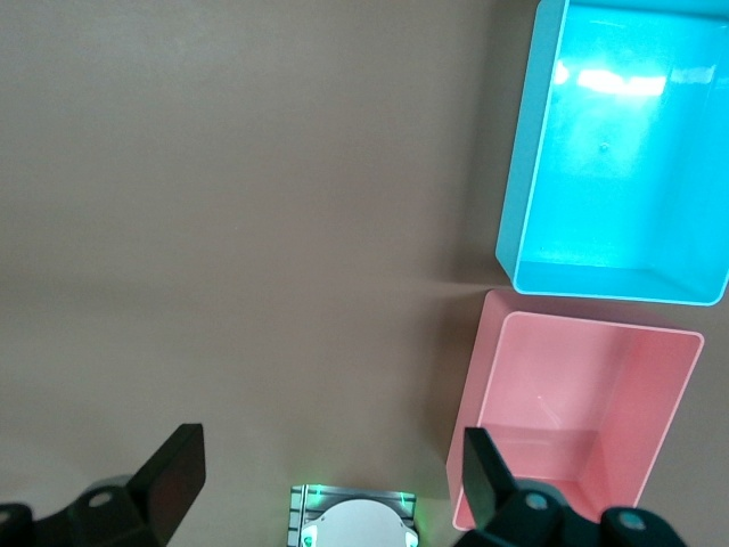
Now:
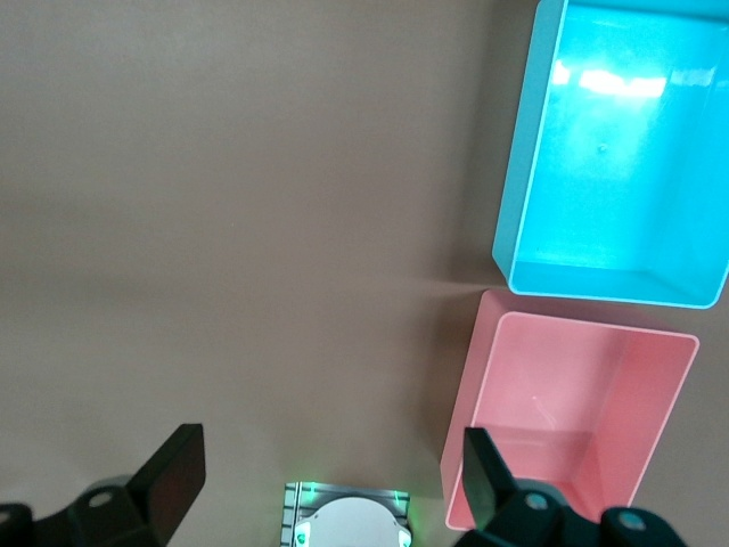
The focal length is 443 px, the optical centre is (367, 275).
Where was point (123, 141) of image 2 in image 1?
[79, 203]
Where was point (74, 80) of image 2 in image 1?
[29, 147]
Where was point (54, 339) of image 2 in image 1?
[9, 402]
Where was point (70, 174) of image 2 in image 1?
[26, 237]
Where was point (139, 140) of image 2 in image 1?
[95, 201]
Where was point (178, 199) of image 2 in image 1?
[135, 255]
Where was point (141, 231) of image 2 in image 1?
[100, 288]
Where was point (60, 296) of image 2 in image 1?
[17, 358]
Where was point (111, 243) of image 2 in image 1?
[69, 301]
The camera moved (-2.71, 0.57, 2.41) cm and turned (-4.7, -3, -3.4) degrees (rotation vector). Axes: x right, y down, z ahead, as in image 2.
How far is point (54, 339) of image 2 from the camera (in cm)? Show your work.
Match in image 1: (9, 402)
Lens distortion: small
Without the rotation = (9, 402) rotated by (4.7, 3, 3.4) degrees = (46, 340)
Disparity in x = 46 − 54 = -8 px, too small to triangulate
Estimated depth ≈ 59.1 cm
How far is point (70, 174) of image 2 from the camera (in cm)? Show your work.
Match in image 1: (26, 237)
Lens distortion: small
Without the rotation = (26, 237) rotated by (4.7, 3, 3.4) degrees = (62, 183)
Disparity in y = 183 − 174 = 9 px, too small to triangulate
Estimated depth ≈ 51.4 cm
